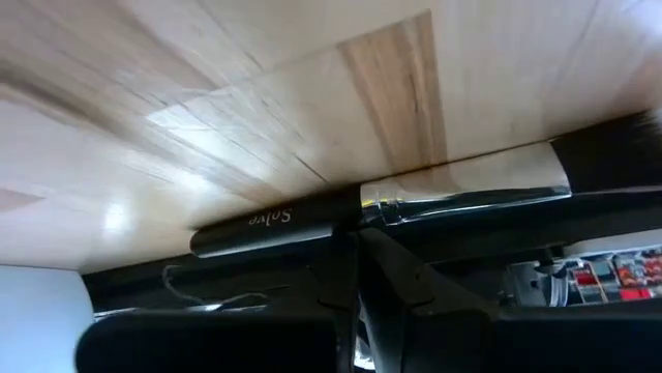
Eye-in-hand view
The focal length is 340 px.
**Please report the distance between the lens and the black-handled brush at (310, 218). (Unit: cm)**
about 10.3 centimeters

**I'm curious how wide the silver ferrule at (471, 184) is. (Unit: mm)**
about 14 millimeters

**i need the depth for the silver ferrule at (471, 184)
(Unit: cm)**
about 8.8 centimeters

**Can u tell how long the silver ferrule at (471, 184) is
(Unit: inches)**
about 2.0 inches

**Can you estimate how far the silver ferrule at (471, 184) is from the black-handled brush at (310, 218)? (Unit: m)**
about 0.046 meters

